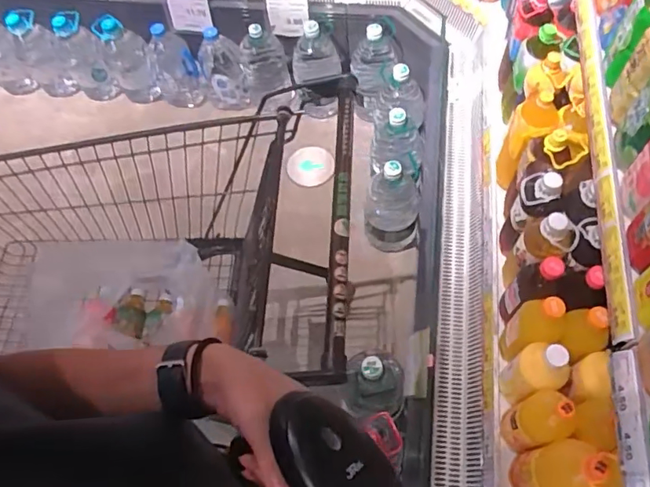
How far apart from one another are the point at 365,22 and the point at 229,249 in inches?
37.02

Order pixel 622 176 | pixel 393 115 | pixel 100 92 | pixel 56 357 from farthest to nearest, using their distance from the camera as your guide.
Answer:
pixel 100 92 → pixel 393 115 → pixel 622 176 → pixel 56 357

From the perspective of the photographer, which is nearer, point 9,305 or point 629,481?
point 629,481

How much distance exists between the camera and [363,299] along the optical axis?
1.586m

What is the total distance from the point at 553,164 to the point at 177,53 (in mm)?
1345

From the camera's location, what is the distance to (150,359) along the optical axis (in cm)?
44.7

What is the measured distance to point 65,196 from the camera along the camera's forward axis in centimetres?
106.1

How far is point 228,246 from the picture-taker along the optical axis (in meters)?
1.244

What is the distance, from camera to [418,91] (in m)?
1.621

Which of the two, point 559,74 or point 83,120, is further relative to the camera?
point 83,120

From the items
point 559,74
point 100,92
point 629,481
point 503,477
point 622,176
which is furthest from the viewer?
point 100,92

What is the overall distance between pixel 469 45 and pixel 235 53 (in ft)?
2.588

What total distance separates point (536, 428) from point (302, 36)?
139.5cm

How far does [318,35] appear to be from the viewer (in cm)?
170.4

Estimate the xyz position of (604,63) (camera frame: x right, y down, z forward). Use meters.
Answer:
(0.519, -0.335, 0.919)

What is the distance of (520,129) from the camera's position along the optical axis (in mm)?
1109

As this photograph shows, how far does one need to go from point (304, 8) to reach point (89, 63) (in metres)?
0.783

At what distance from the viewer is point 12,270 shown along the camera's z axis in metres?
1.152

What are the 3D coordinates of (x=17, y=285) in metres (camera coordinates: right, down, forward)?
(-0.656, 0.090, 1.158)

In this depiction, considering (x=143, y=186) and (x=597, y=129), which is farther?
(x=143, y=186)

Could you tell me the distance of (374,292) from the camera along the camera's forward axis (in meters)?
1.593

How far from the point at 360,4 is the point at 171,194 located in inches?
40.51

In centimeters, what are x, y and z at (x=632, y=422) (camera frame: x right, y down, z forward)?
(41.4, 24.1, 65.8)
